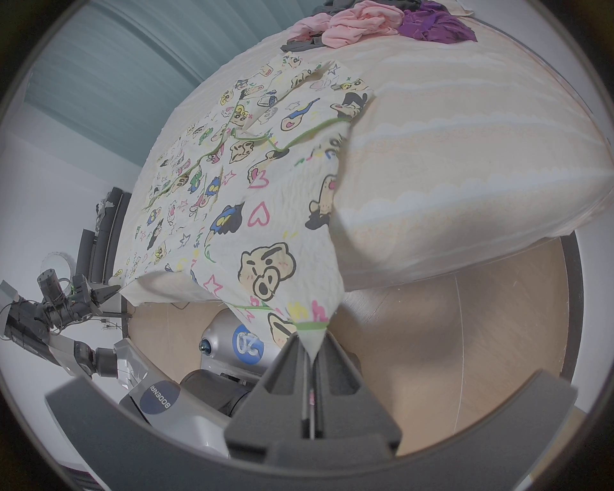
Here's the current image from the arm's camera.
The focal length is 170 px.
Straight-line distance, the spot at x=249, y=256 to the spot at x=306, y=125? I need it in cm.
14.0cm
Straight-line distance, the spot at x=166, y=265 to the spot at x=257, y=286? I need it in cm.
16.4cm
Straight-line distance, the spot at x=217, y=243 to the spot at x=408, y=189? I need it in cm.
16.8cm
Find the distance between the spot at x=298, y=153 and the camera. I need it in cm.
13.6cm
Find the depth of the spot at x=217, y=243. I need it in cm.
13.5cm
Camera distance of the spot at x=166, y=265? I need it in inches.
6.8in
